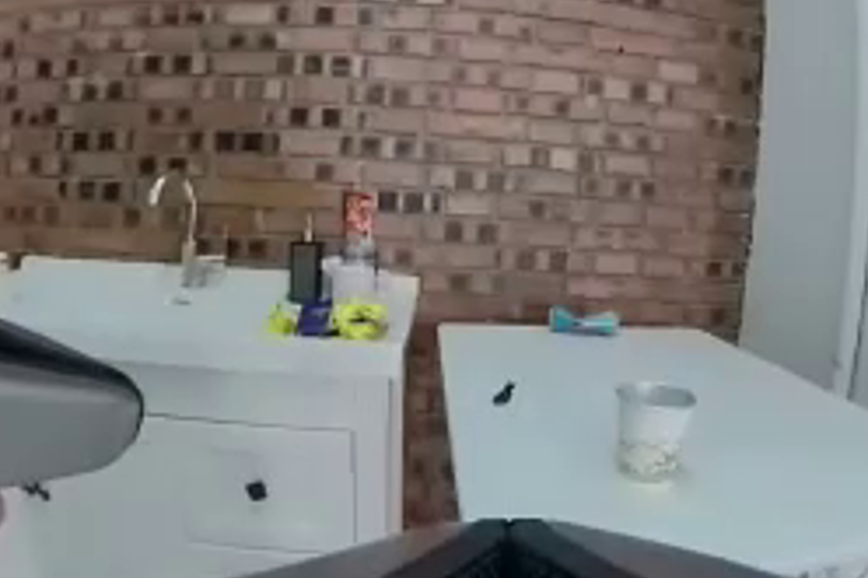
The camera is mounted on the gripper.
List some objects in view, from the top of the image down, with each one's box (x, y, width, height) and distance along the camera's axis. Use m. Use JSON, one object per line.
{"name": "small black object", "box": [287, 238, 39, 67], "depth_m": 1.056}
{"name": "yellow sponge", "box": [332, 301, 56, 39], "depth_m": 0.802}
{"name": "white cup", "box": [616, 382, 80, 101], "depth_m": 0.451}

